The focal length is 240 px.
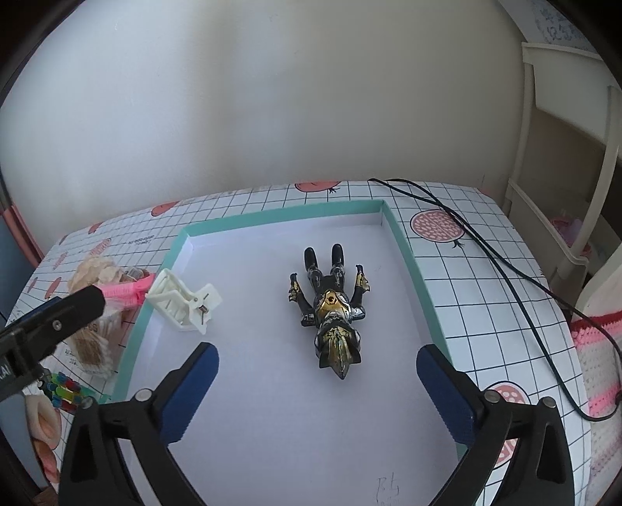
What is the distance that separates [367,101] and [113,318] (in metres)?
0.42

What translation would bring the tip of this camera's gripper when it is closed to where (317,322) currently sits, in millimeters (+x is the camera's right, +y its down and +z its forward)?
(1, -6, 23)

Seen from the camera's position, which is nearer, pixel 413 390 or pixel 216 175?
pixel 413 390

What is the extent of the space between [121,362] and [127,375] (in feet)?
0.04

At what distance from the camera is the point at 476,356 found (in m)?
0.14

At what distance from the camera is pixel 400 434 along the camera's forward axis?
0.11m

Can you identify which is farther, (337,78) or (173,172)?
(173,172)

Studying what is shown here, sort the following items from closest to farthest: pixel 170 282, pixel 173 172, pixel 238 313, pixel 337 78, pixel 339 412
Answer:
pixel 339 412 → pixel 170 282 → pixel 238 313 → pixel 337 78 → pixel 173 172

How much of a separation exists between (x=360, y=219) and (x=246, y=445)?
228 mm

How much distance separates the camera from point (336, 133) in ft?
1.09

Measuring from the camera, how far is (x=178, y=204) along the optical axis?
36.8cm

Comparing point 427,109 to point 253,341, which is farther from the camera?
point 427,109

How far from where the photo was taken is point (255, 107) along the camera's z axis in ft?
1.01

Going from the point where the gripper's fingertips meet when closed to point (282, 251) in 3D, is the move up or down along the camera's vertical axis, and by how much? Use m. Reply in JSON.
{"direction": "up", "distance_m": 0.059}

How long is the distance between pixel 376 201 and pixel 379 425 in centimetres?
20.2

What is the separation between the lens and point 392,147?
33.4 centimetres

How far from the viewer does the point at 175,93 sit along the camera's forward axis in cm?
27.9

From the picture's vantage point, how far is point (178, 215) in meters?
0.34

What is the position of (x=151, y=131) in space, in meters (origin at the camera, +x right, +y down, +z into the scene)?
(-0.322, -0.284, 0.330)

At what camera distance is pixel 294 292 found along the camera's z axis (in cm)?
17.7

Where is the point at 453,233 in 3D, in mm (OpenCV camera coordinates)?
(156, -45, 232)

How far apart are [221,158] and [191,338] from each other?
341mm

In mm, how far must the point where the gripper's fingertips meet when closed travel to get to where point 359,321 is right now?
56

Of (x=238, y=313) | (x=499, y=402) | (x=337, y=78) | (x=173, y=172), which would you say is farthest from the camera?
(x=173, y=172)

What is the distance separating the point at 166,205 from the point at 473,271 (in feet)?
1.61

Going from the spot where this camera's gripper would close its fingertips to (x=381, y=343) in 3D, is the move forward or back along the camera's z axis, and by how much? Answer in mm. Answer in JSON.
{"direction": "forward", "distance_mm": 30}

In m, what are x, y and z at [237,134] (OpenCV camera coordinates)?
(-0.131, -0.240, 0.344)
